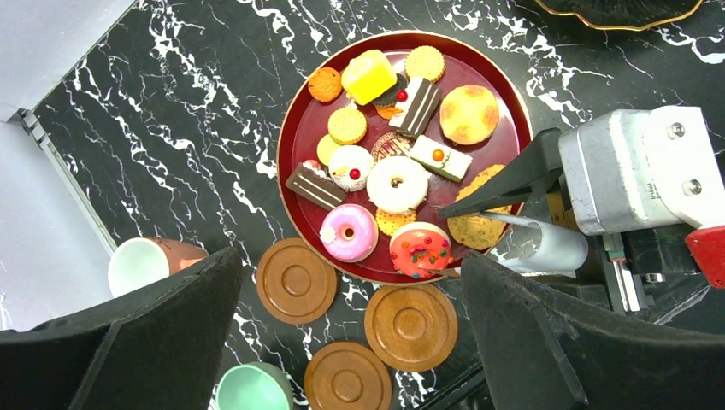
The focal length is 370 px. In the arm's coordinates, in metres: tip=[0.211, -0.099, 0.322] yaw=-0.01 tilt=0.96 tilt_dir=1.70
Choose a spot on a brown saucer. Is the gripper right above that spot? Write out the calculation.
Brown saucer: at (295, 277)
Where the gripper would land: (403, 239)
Gap right in the picture ≈ -0.139 m
Gap up in the picture ≈ -0.048 m
Picture right, in the arm's axes = (cos(yaw), sin(yaw)) = (cos(-0.01), sin(-0.01)) = (1.000, -0.010)
Picture up, in the arm's axes = (-sin(yaw), cos(yaw)) = (0.010, 1.000)
Move = gap right × picture right + gap up × picture up = -0.139 × (1.000, -0.010) + (-0.048) × (0.010, 1.000) = (-0.139, -0.047) m
New position = tip + move = (0.211, -0.099) + (-0.139, -0.047) = (0.072, -0.146) m
Length of the move = √((-0.139)² + (-0.047)²) = 0.147 m
Lined up (within 0.02 m)? 0.147 ≥ 0.02, so no
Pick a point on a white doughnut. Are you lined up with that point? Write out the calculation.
White doughnut: at (398, 175)
Where the gripper would land: (403, 239)
Gap right in the picture ≈ -0.003 m
Gap up in the picture ≈ 0.073 m
Picture right, in the arm's axes = (cos(yaw), sin(yaw)) = (cos(-0.01), sin(-0.01)) = (1.000, -0.010)
Picture up, in the arm's axes = (-sin(yaw), cos(yaw)) = (0.010, 1.000)
Move = gap right × picture right + gap up × picture up = -0.003 × (1.000, -0.010) + 0.073 × (0.010, 1.000) = (-0.002, 0.073) m
New position = tip + move = (0.211, -0.099) + (-0.002, 0.073) = (0.209, -0.026) m
Length of the move = √((-0.002)² + 0.073²) = 0.073 m
Lined up (within 0.02 m)? 0.073 ≥ 0.02, so no
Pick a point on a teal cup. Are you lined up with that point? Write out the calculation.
Teal cup: at (255, 388)
Where the gripper would land: (403, 239)
Gap right in the picture ≈ -0.185 m
Gap up in the picture ≈ -0.186 m
Picture right, in the arm's axes = (cos(yaw), sin(yaw)) = (cos(-0.01), sin(-0.01)) = (1.000, -0.010)
Picture up, in the arm's axes = (-sin(yaw), cos(yaw)) = (0.010, 1.000)
Move = gap right × picture right + gap up × picture up = -0.185 × (1.000, -0.010) + (-0.186) × (0.010, 1.000) = (-0.187, -0.184) m
New position = tip + move = (0.211, -0.099) + (-0.187, -0.184) = (0.024, -0.283) m
Length of the move = √((-0.187)² + (-0.184)²) = 0.262 m
Lined up (within 0.02 m)? 0.262 ≥ 0.02, so no
